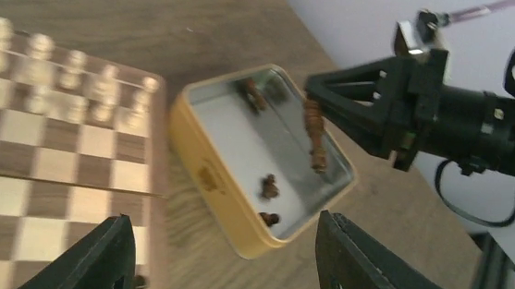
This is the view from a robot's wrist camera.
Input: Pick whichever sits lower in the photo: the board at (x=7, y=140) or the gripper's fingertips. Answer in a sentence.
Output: The gripper's fingertips are lower in the photo.
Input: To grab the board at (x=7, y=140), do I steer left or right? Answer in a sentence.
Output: To reach the board at (x=7, y=140), the hand has to go left.
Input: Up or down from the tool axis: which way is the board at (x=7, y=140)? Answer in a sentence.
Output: For pointing at the board at (x=7, y=140), the required vertical shift in the gripper's own frame is down.
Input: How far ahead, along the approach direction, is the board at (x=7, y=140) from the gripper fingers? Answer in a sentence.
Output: The board at (x=7, y=140) lies ahead of the gripper tips, along the gripper axis, by 17.2cm.
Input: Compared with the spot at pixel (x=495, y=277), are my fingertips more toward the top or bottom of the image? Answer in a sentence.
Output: The fingertips are nearer the top of the image than the spot at pixel (x=495, y=277).
